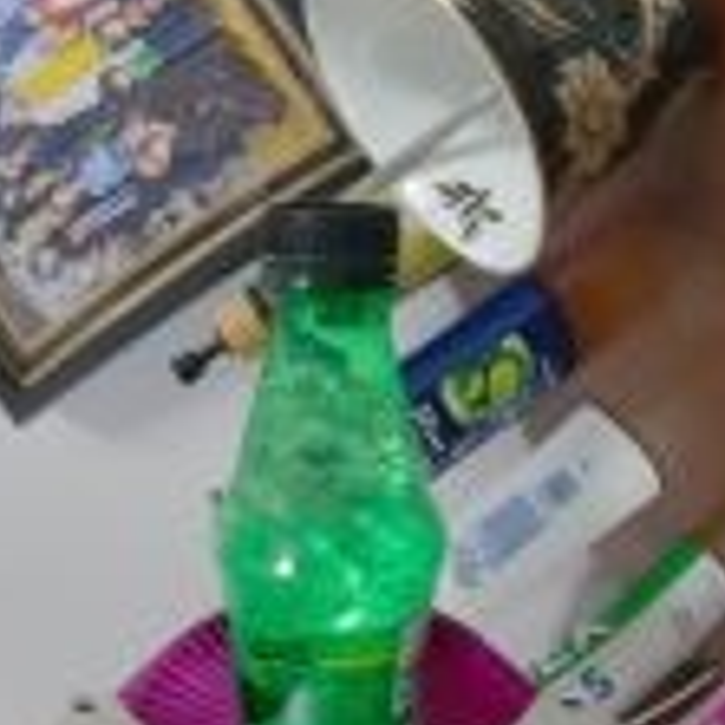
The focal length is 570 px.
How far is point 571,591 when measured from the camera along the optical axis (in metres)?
0.583

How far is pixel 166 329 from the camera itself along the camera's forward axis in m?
0.448

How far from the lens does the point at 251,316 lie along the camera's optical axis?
0.314 metres

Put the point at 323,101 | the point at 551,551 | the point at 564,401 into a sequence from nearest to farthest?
1. the point at 551,551
2. the point at 323,101
3. the point at 564,401

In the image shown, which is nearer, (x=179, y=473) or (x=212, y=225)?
(x=212, y=225)

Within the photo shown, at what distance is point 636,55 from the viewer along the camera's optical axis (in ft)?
0.353

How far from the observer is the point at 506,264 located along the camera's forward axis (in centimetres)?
14.7

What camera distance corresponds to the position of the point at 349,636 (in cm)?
9.3

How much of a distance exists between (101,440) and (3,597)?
219 millimetres

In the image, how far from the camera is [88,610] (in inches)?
19.17

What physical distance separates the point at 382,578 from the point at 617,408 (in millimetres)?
294

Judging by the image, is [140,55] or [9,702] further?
[9,702]

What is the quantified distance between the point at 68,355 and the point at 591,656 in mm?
402

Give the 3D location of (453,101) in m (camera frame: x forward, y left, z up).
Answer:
(0.168, -0.030, 0.084)

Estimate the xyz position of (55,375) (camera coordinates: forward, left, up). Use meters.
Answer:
(0.371, 0.221, -0.007)

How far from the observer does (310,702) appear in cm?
9.9

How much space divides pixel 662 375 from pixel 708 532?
0.118 metres

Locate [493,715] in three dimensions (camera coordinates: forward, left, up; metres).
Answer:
(0.093, -0.026, -0.067)

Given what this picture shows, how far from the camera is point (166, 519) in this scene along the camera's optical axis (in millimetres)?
487

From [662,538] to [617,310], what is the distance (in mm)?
206

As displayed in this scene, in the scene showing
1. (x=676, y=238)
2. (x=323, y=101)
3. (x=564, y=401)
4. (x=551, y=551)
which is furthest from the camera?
(x=564, y=401)

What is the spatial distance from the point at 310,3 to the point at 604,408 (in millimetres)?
309

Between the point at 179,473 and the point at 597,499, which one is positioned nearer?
the point at 597,499
